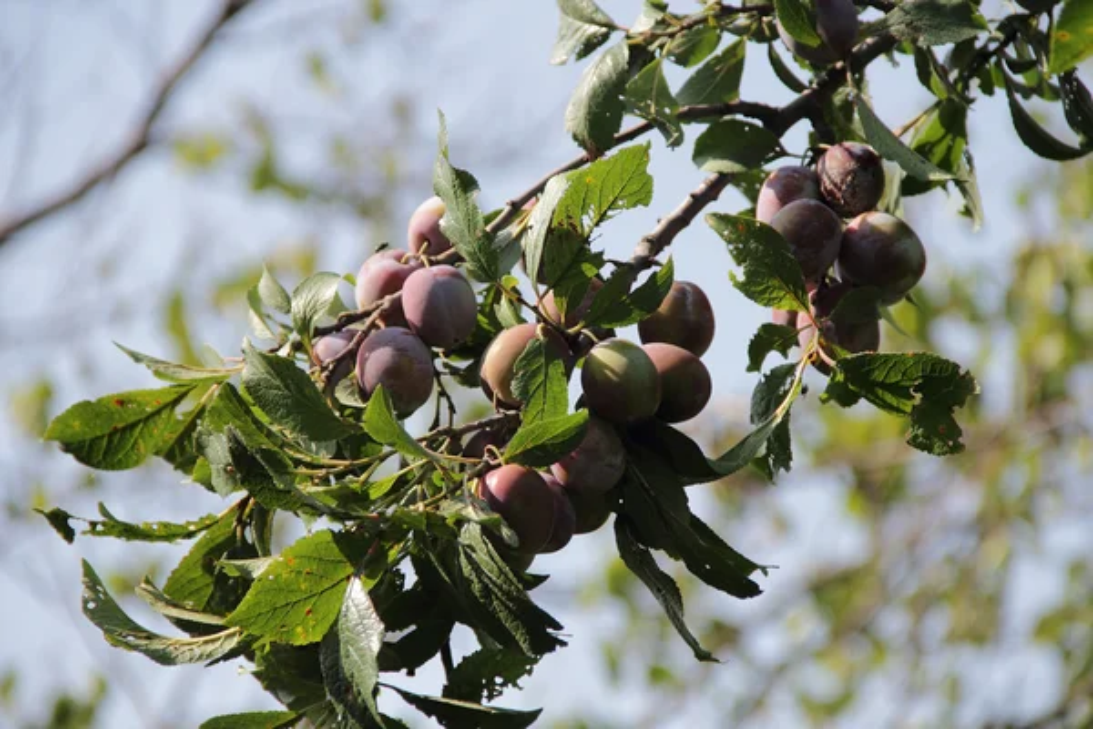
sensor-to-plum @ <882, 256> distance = 70.3 cm.
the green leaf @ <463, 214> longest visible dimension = 6.2 cm.
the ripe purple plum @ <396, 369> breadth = 3.1 cm.
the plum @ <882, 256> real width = 3.0 cm.
